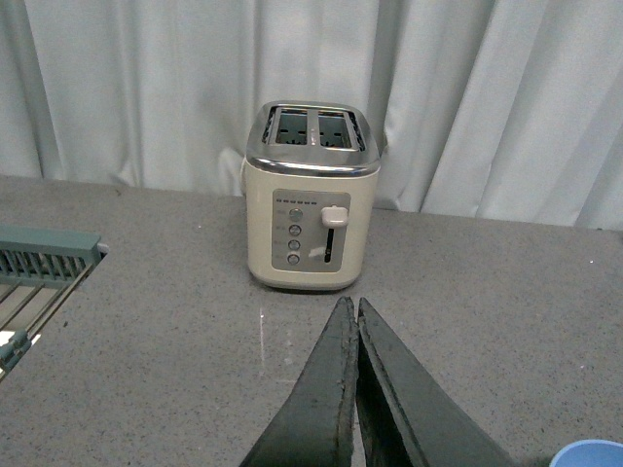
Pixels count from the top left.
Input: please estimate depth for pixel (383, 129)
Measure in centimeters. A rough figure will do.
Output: Maybe 63 centimeters.
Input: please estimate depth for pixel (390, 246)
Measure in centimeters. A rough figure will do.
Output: Maybe 61 centimeters.
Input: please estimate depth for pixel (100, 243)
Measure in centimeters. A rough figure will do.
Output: Maybe 57 centimeters.
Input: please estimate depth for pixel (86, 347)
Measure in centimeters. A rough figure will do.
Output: Maybe 41 centimeters.
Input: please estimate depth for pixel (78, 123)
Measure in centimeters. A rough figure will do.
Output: Maybe 65 centimeters.
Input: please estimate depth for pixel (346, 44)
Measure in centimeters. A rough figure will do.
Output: Maybe 55 centimeters.
